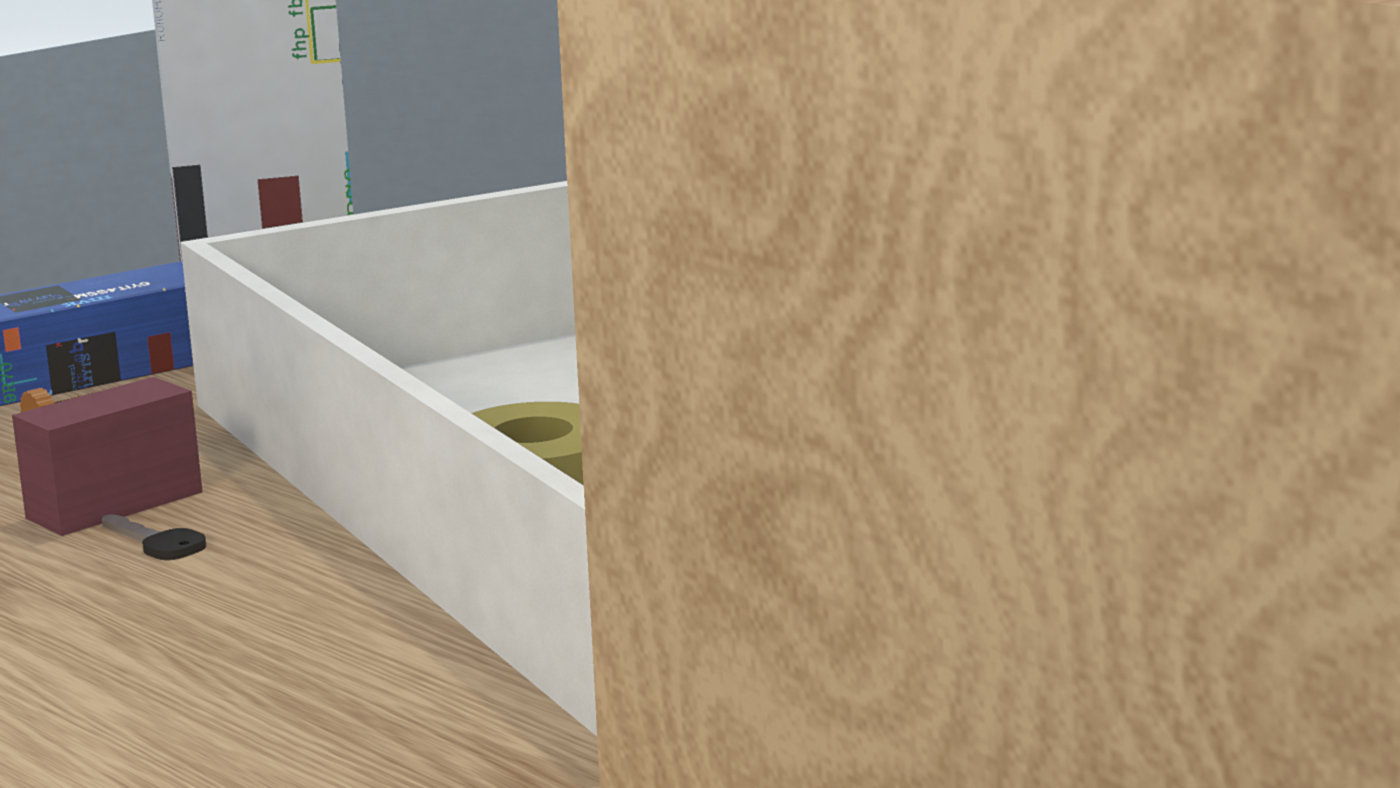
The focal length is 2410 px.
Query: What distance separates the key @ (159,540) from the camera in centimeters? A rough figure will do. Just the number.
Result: 91
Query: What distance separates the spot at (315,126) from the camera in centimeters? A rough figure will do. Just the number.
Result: 119
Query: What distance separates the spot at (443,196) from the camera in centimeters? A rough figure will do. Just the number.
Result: 432
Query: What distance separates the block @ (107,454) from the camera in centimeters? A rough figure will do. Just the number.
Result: 93
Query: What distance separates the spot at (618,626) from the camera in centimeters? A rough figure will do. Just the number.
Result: 62
